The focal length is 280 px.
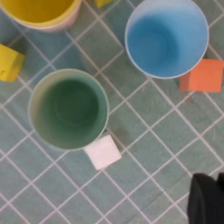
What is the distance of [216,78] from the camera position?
1.146 ft

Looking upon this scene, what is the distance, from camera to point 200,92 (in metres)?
0.387

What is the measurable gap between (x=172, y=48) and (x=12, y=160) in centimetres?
25.9

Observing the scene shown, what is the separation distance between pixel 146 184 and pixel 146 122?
0.089 meters

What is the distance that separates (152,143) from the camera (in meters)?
0.392

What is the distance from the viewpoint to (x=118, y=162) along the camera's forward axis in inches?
15.45

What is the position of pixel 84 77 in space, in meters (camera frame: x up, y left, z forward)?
(0.038, 0.030, 0.303)

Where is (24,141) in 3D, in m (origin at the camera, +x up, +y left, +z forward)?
(-0.041, 0.120, 0.381)

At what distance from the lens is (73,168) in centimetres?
38.9

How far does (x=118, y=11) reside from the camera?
0.366 metres

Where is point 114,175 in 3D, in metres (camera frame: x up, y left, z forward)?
(-0.090, -0.003, 0.395)

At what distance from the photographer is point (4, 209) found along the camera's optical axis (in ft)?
1.287

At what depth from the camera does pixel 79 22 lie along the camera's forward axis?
366mm

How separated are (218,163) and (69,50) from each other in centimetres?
25.5

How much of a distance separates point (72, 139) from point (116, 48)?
13.9 centimetres

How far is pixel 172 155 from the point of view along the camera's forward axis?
39.6 centimetres

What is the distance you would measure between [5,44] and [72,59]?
89 mm

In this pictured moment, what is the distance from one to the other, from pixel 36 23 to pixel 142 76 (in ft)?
0.523
